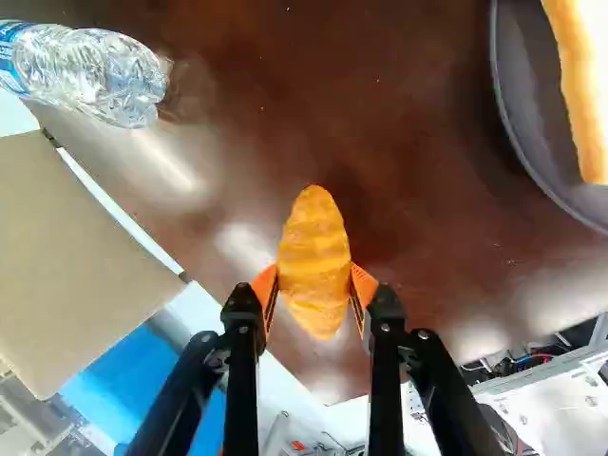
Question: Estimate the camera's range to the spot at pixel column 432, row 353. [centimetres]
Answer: 11.0 centimetres

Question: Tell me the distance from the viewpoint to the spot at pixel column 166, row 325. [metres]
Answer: 1.710 metres

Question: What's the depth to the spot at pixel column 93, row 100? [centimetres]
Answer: 15.7 centimetres

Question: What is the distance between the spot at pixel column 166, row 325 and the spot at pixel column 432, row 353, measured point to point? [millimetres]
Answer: 2077 millimetres

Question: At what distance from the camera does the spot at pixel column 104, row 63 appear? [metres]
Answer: 0.146 metres

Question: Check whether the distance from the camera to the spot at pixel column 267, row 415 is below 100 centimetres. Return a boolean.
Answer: false

